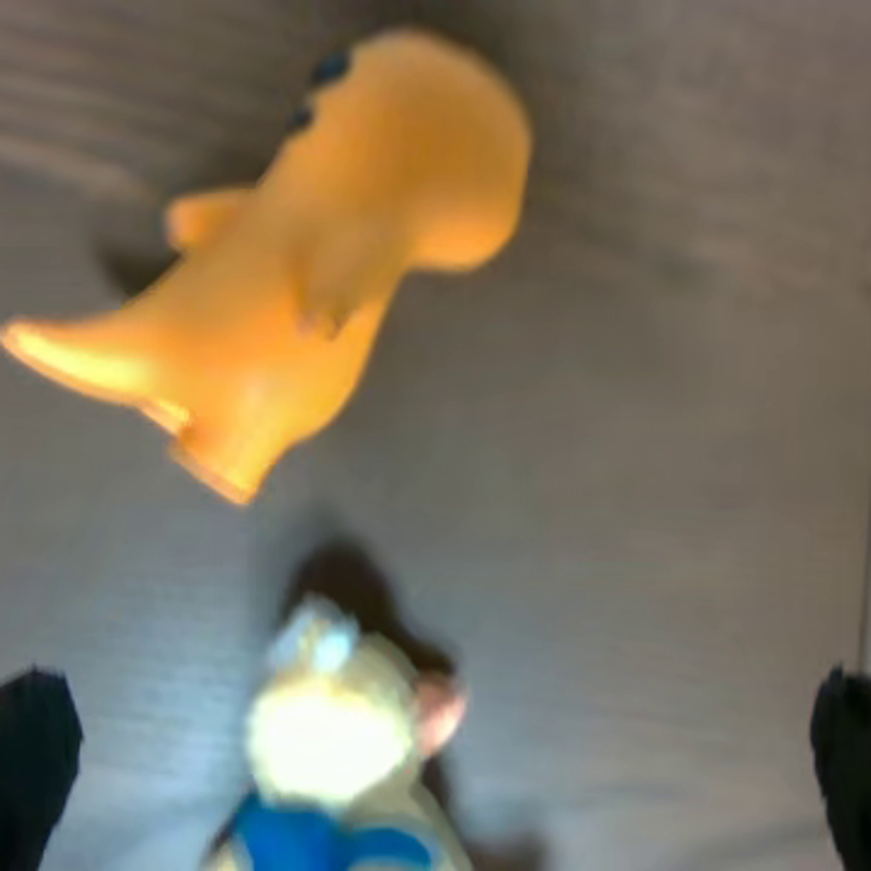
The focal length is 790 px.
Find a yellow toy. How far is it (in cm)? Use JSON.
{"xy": [385, 197], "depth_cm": 20.0}
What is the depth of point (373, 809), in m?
0.207
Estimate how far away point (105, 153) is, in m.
0.248
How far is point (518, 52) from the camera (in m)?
0.269
